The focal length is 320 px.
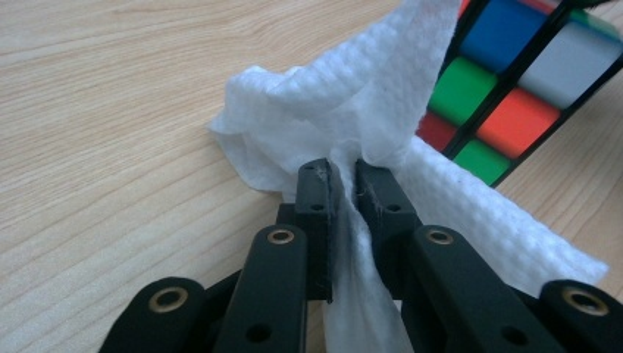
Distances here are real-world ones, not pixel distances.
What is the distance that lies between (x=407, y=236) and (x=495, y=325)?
2.8 centimetres

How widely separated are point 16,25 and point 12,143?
71mm

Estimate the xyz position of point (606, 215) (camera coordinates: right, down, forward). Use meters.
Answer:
(0.125, 0.016, 0.134)

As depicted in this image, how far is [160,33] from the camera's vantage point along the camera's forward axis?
6.18 inches

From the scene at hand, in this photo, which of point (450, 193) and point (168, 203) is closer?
point (450, 193)

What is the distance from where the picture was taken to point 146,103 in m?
0.133

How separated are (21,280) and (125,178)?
0.041m

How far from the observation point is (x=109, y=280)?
0.096 meters

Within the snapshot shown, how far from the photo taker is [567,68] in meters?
0.099

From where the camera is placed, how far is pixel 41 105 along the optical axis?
0.126 m

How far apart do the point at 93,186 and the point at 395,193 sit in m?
0.102

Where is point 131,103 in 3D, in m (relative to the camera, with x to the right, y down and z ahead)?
(-0.075, -0.030, 0.132)

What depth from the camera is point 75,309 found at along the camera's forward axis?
0.091 meters

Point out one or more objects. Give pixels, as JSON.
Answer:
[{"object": "crumpled white wet wipe", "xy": [346, 111]}]

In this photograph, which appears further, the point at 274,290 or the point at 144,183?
the point at 144,183

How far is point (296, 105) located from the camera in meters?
0.088

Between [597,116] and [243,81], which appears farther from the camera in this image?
[597,116]

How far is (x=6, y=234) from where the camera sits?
9.9 cm
